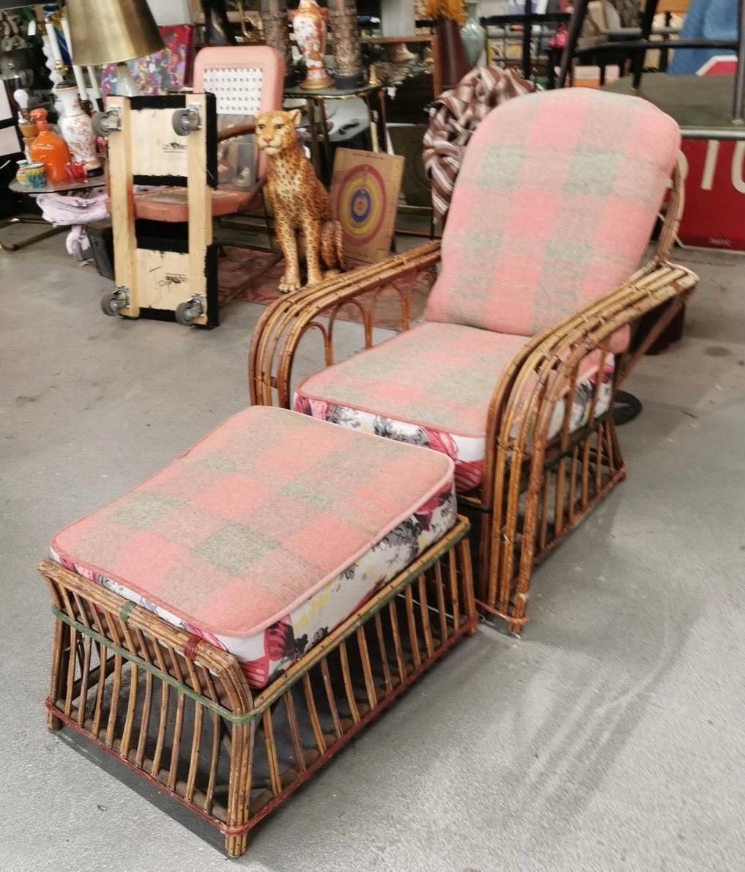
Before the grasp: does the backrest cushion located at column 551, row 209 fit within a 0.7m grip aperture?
Yep.

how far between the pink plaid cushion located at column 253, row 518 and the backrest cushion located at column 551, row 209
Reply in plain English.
The backrest cushion located at column 551, row 209 lies at a distance from the pink plaid cushion located at column 253, row 518 of about 1.04m.

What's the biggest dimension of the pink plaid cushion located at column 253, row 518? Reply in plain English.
The longest measurement of the pink plaid cushion located at column 253, row 518 is around 0.76m.

